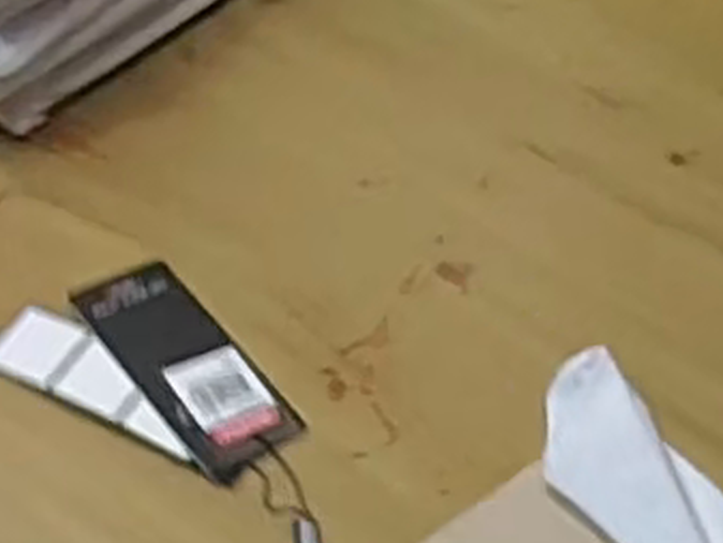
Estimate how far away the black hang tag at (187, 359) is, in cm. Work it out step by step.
Opposite edges: (114, 275), (261, 459)
True size ~ 9.8 cm
Size in pixels = sqrt((261 - 114)**2 + (459 - 275)**2) = 236 px
Focal length ~ 1310 px
Depth = focal length * true size / size in pixels = 1310 * 9.8 / 236 = 54.4 cm
